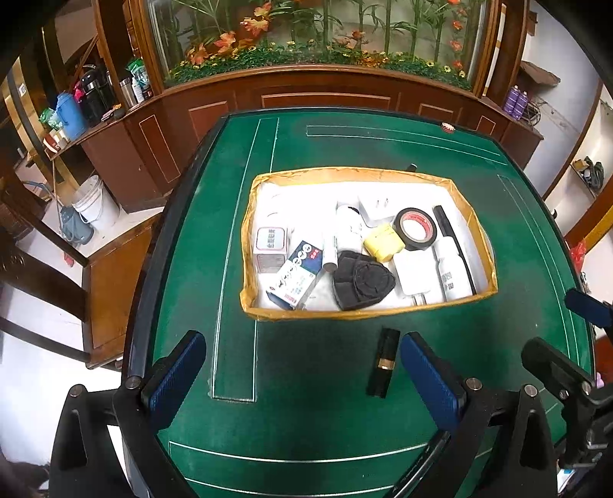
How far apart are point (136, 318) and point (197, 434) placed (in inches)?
6.39

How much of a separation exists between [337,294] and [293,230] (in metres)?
0.107

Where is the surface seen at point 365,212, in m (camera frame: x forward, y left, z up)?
(0.282, -0.078, 0.063)

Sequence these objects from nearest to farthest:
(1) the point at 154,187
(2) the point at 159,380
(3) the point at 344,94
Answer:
1. (2) the point at 159,380
2. (3) the point at 344,94
3. (1) the point at 154,187

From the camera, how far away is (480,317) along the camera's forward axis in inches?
9.33

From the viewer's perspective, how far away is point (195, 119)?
3.394ft

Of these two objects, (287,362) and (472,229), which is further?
(472,229)

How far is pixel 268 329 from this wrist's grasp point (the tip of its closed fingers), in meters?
0.126

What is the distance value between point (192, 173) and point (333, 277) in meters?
0.326

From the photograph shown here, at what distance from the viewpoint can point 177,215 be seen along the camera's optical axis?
324mm

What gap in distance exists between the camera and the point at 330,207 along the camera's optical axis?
1.020 feet

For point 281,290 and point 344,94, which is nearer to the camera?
point 281,290

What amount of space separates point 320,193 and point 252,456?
0.335 meters

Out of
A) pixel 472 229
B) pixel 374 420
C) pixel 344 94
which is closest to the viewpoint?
pixel 374 420

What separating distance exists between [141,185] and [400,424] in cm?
167.7

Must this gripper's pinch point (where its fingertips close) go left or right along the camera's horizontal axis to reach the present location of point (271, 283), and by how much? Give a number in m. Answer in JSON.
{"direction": "left", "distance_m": 0.031}

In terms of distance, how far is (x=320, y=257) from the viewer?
24.2 centimetres

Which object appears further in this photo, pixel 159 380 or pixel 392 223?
pixel 392 223

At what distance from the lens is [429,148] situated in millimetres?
422

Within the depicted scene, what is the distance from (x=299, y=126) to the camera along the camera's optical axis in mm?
457

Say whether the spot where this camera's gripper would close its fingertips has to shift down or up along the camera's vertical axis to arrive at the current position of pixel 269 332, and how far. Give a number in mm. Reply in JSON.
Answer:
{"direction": "down", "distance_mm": 39}

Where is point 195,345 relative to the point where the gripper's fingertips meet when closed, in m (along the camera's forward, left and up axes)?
(-0.038, 0.047, -0.002)

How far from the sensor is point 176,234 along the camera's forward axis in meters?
0.309

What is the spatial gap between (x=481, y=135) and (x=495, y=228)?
428 millimetres

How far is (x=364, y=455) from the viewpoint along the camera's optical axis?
17.2 centimetres

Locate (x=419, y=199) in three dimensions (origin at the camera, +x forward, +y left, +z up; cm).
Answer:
(31.2, -17.5, 9.6)

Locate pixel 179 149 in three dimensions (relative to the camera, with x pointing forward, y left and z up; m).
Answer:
(1.195, 0.766, 0.706)
